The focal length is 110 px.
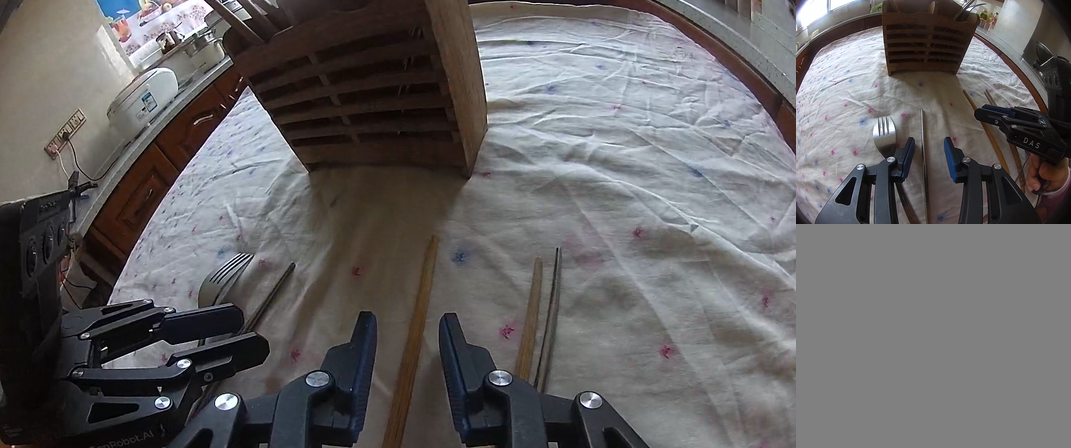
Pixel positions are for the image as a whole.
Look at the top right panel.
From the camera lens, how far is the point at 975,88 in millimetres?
200

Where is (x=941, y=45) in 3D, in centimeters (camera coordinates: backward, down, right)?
(-15.1, -11.3, 2.3)

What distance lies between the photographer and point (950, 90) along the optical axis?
183 millimetres

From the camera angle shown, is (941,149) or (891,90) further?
(891,90)

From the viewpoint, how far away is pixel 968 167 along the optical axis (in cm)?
6.8

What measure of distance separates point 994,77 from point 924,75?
0.660 ft

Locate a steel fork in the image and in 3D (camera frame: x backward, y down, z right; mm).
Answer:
(884, 136), at (-113, 26, -50)

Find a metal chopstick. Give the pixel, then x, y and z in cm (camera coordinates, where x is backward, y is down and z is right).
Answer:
(924,155), at (-11.9, 5.0, -0.5)

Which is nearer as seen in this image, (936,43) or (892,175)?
(892,175)

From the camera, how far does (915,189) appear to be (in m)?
0.097

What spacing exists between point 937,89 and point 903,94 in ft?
0.189

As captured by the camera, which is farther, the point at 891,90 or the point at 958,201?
the point at 891,90

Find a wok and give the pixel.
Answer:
[1043, 53]

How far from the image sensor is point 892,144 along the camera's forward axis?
111 millimetres

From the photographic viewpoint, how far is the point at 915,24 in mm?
110

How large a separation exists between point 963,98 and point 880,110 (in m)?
0.135

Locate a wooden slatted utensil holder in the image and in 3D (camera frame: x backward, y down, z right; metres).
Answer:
(926, 39), at (-0.136, -0.113, -0.003)

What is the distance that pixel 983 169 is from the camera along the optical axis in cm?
6.6

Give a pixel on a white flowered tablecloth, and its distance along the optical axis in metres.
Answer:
(839, 86), 0.148 metres

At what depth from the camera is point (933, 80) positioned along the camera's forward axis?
18.8cm

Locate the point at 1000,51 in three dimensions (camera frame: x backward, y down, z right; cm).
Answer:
(-39.4, -32.4, 38.5)

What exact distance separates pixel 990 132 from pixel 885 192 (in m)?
0.166
